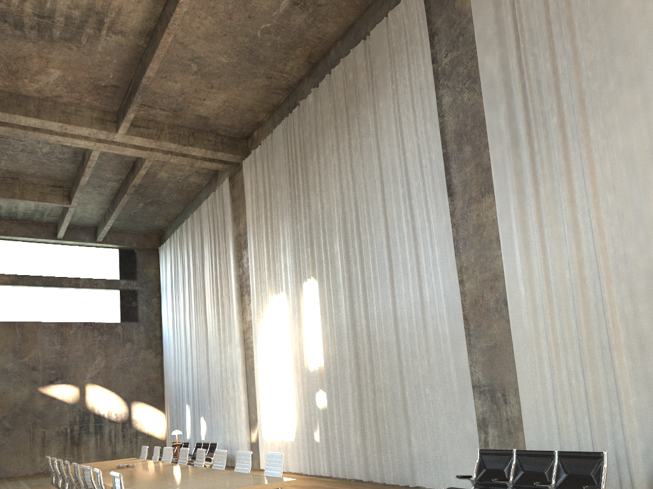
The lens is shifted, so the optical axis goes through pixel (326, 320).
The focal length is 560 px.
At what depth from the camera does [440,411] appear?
915 centimetres

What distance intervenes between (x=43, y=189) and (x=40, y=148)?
2741mm

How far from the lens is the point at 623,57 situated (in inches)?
258

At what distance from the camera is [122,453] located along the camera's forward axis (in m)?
21.8

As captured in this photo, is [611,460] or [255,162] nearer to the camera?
[611,460]

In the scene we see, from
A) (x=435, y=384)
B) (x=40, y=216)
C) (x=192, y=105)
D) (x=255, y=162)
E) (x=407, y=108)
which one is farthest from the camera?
(x=40, y=216)

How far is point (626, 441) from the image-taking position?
253 inches

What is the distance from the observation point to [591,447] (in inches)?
271

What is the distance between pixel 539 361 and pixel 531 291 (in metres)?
0.95

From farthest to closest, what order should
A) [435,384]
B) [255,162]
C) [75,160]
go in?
1. [75,160]
2. [255,162]
3. [435,384]

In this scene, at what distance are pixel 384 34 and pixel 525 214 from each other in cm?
503

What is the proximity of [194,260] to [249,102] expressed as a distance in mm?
6795

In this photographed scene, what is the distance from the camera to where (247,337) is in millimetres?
16036

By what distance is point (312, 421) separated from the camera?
41.3 ft

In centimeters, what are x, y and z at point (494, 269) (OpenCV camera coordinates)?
(252, -76, 840)

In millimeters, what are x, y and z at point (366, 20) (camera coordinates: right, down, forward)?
(803, -6055, 11290)

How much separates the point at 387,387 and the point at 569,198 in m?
4.66

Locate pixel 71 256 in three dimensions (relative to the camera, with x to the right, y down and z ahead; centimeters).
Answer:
(-2186, -543, 4808)

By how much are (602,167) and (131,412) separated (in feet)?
65.1

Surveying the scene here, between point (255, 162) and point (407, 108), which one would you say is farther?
point (255, 162)

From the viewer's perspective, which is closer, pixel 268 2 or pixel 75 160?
pixel 268 2

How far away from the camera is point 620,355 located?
258 inches

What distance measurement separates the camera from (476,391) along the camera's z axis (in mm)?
8658
